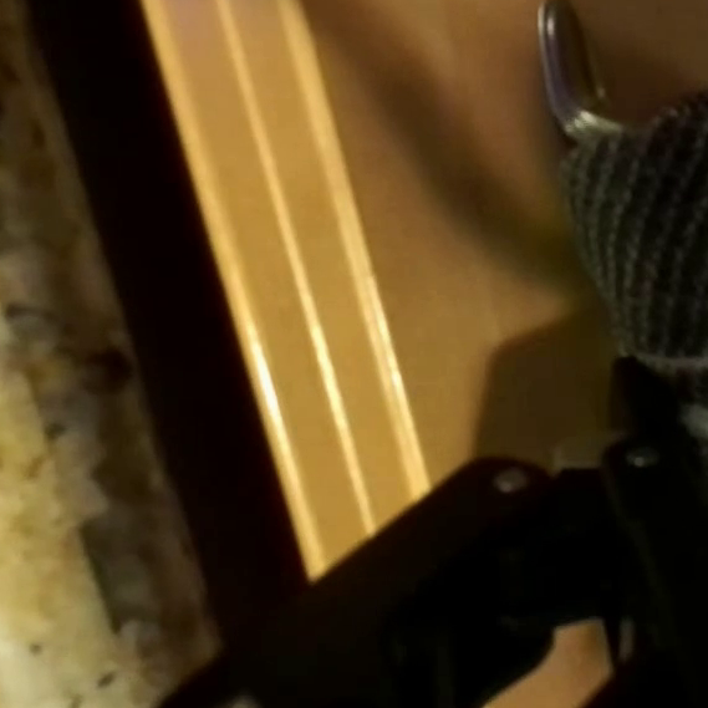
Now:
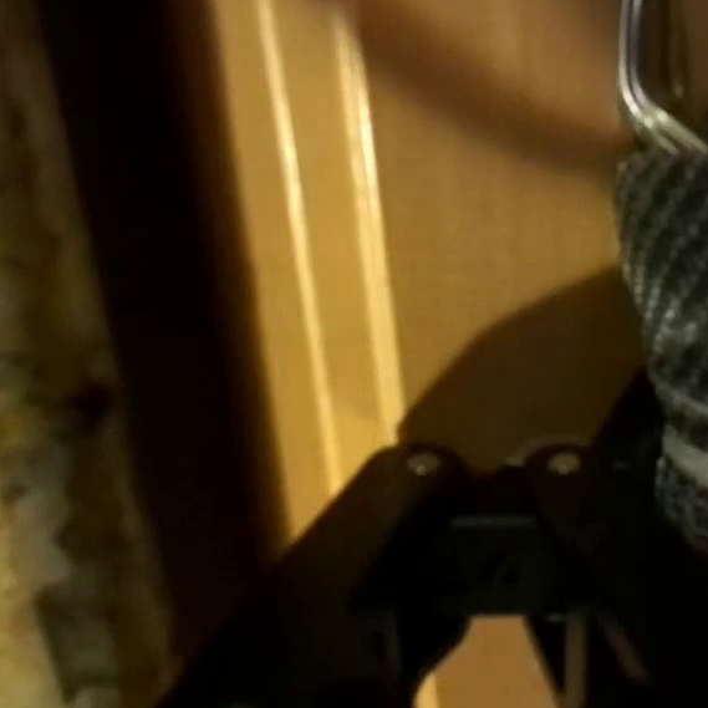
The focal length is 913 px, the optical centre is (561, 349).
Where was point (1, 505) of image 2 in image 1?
[46, 439]
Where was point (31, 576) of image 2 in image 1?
[75, 506]
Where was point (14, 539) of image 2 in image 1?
[58, 470]
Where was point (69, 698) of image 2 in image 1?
[116, 628]
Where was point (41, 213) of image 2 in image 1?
[61, 206]
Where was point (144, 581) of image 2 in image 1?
[174, 533]
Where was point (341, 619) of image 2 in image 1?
on the gripper
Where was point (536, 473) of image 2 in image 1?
on the gripper
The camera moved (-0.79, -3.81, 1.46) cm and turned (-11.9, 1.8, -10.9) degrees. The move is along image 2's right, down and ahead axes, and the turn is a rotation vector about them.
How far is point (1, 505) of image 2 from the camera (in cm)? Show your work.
Match in image 1: (46, 439)
Lens distortion: small
Without the rotation = (46, 439) rotated by (11.9, -1.8, 10.9) degrees = (11, 144)
Disparity in y = 144 - 505 = -361 px
Pixels from centre = 144 - 349 = -205 px
Depth = (focal length * move down - pixels from centre * move ahead) / disparity = (913 * (-3.81) - (-205) * 1.46) / (-361) = (-3478.53 - (-299.3)) / (-361) = -3179.23 / (-361) = 8.8 cm
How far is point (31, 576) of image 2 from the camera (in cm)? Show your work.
Match in image 1: (75, 506)
Lens distortion: small
Without the rotation = (75, 506) rotated by (11.9, -1.8, 10.9) degrees = (36, 219)
Disparity in y = 219 - 576 = -357 px
Pixels from centre = 219 - 349 = -130 px
Depth = (focal length * move down - pixels from centre * move ahead) / disparity = (913 * (-3.81) - (-130) * 1.46) / (-357) = (-3478.53 - (-189.8)) / (-357) = -3288.73 / (-357) = 9.2 cm
